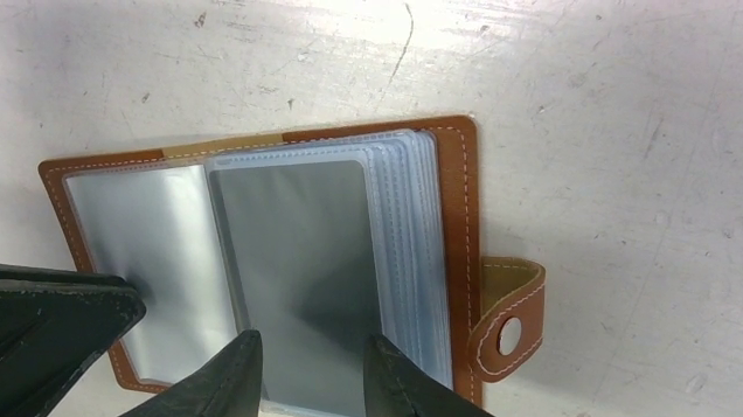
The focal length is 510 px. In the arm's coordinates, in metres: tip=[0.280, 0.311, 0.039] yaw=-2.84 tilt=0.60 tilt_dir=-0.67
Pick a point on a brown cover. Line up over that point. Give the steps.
Brown cover: pixel (460, 201)
Where the gripper would land: (329, 318)
Error right in the image ≈ 0.036 m
Error up in the image ≈ 0.038 m
Image right, in the arm's axes = (cos(yaw), sin(yaw)) = (cos(-2.84), sin(-2.84)) = (-0.955, -0.297)
Image up, in the arm's axes = (-sin(yaw), cos(yaw)) = (0.297, -0.955)
Move = error right * image right + error up * image up = 0.036 * (-0.955, -0.297) + 0.038 * (0.297, -0.955) = (-0.023, -0.047) m
Goal = tip + move = (0.280, 0.311) + (-0.023, -0.047) = (0.257, 0.264) m
Length of the move = sqrt((-0.023)^2 + (-0.047)^2) = 0.052 m
Lined up before moving (within 0.02 m)? 0.052 >= 0.02, so no
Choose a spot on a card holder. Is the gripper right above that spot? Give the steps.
Card holder: pixel (151, 209)
Where the gripper would land: (329, 318)
Error right in the image ≈ -0.074 m
Error up in the image ≈ 0.026 m
Image right, in the arm's axes = (cos(yaw), sin(yaw)) = (cos(-2.84), sin(-2.84)) = (-0.955, -0.297)
Image up, in the arm's axes = (-sin(yaw), cos(yaw)) = (0.297, -0.955)
Move = error right * image right + error up * image up = -0.074 * (-0.955, -0.297) + 0.026 * (0.297, -0.955) = (0.078, -0.003) m
Goal = tip + move = (0.280, 0.311) + (0.078, -0.003) = (0.358, 0.308) m
Length of the move = sqrt(0.078^2 + (-0.003)^2) = 0.078 m
Lined up (within 0.02 m)? 0.078 >= 0.02, so no
